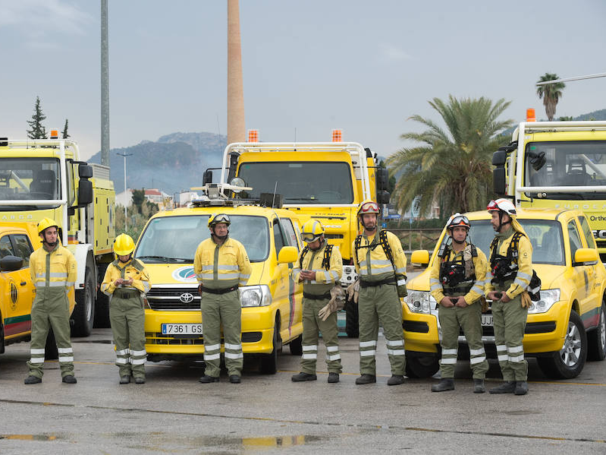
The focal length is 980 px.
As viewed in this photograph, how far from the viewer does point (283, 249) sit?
11202 mm

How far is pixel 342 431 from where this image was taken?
771 centimetres

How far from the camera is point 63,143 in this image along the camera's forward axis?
15397 millimetres

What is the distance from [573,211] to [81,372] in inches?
249

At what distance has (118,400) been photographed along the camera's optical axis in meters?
9.38

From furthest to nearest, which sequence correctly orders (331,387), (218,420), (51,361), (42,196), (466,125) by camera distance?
(466,125) → (42,196) → (51,361) → (331,387) → (218,420)

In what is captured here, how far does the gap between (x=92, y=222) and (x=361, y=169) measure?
4770mm

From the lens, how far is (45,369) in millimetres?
11809

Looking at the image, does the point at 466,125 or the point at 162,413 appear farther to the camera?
the point at 466,125

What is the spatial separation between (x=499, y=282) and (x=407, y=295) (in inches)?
46.4

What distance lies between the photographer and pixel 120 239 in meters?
10.7

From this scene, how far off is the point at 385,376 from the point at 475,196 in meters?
25.2

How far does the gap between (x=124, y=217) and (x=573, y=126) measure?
19502 millimetres

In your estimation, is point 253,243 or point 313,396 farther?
point 253,243

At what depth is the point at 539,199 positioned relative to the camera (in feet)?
48.9

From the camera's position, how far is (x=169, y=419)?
8.32 m

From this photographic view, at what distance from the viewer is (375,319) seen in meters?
10.5

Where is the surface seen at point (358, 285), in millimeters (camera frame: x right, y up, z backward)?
(608, -633, -10764)

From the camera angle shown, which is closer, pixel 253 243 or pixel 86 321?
pixel 253 243

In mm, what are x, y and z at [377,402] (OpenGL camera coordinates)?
(699, -1641, -9218)

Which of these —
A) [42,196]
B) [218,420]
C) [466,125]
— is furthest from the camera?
[466,125]

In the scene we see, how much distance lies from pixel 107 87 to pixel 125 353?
1390 centimetres

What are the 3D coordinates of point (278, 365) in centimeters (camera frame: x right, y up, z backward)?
(-30, -171, -1216)
